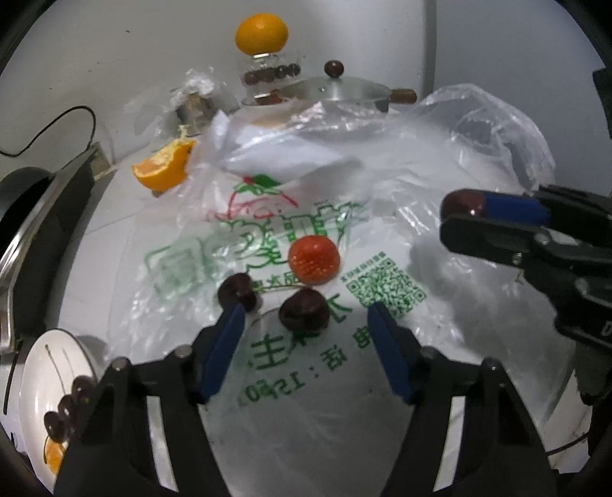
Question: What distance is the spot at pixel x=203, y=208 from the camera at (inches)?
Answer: ~5.5 inches.

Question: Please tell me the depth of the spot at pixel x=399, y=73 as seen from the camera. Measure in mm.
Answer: ~548 millimeters.

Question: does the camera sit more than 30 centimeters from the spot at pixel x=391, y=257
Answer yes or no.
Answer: No.

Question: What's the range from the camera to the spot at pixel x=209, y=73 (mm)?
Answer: ~316 millimeters.

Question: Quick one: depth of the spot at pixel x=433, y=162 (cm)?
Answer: ~13.6 centimeters.

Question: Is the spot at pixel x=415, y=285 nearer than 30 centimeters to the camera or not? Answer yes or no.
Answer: Yes.

